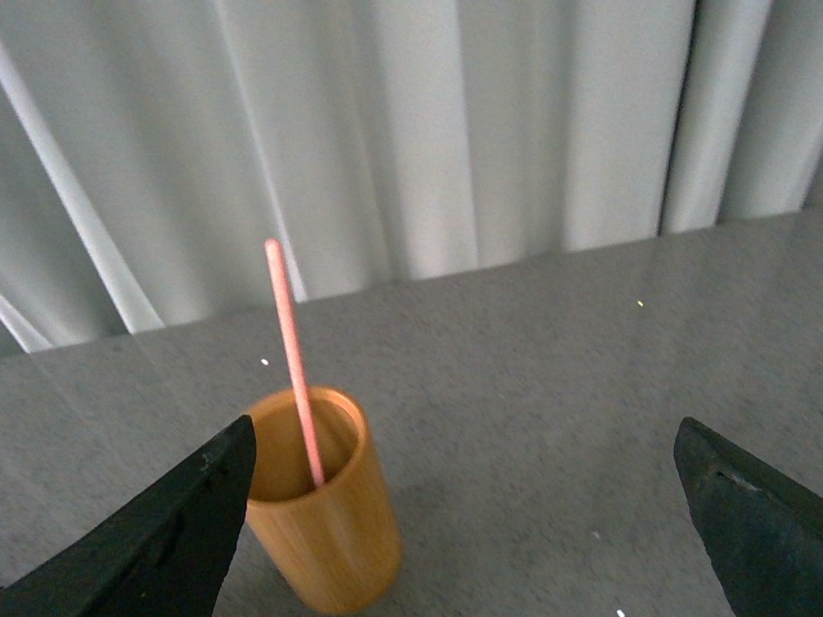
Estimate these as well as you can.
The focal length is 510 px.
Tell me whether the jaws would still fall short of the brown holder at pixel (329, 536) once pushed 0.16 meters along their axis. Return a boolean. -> false
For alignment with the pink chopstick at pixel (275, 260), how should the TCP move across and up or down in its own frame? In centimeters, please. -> The gripper should go 8.4 centimeters to the left and 4.6 centimeters down.
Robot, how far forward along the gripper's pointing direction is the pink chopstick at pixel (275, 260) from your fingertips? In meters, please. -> Estimated 0.185 meters.
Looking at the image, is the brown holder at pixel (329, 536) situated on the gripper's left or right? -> That's left.
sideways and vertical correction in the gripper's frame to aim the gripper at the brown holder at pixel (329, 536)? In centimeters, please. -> The alignment correction needed for the brown holder at pixel (329, 536) in the gripper's frame is 5.2 centimeters to the left and 16.8 centimeters down.
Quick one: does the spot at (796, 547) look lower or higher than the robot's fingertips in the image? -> In the image, the spot at (796, 547) appears lower than the robot's fingertips.
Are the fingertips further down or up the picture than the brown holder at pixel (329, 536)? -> The fingertips are further up in the picture.
